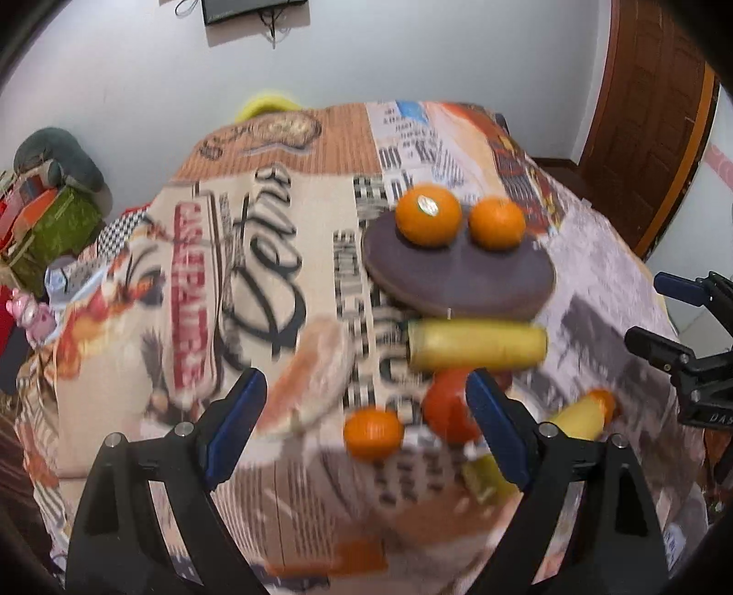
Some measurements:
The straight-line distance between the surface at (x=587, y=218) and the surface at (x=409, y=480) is 41.4 cm.
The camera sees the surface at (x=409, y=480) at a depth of 14.6 cm.
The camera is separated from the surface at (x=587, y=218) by 31.4 cm.
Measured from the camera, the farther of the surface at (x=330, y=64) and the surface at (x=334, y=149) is the surface at (x=330, y=64).
